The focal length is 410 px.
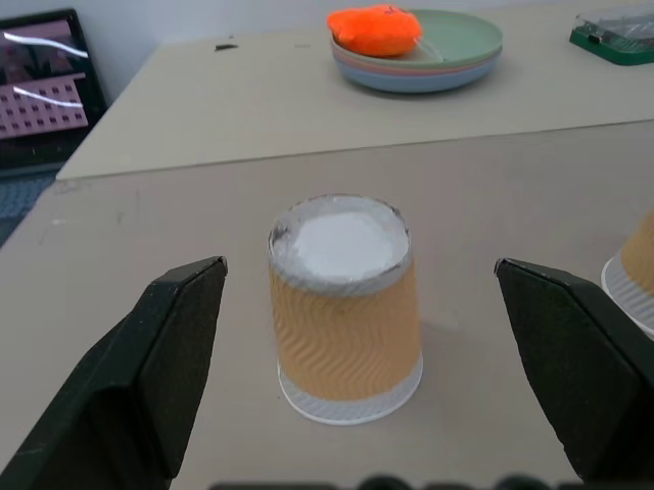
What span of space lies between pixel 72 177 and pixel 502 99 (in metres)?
0.421

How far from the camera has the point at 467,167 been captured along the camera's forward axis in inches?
12.69

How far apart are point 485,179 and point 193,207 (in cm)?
22.5

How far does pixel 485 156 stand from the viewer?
0.333 meters

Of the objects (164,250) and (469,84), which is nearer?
(164,250)

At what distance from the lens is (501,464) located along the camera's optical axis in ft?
0.527

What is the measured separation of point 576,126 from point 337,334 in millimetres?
334

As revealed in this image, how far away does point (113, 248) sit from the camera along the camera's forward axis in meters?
0.284

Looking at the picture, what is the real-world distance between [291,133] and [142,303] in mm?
339

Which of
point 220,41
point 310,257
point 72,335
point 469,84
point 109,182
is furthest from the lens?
point 220,41

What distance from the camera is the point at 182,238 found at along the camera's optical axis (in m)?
0.285

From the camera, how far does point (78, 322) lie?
0.237 metres

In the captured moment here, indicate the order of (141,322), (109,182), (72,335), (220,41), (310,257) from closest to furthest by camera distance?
(141,322) → (310,257) → (72,335) → (109,182) → (220,41)

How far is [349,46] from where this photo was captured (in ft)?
1.440

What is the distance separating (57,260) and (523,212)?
324 millimetres

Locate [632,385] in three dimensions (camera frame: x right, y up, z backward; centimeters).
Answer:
(4.6, -2.1, -6.1)

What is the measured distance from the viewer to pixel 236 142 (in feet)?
1.271

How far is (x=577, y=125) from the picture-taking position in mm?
362

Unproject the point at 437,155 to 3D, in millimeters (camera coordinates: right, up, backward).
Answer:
(93, 76, -338)

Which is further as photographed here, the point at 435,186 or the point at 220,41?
the point at 220,41

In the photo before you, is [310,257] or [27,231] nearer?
[310,257]

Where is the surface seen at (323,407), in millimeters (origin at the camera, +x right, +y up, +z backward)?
(-1, -72, -180)

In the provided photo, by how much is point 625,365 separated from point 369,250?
0.088 metres
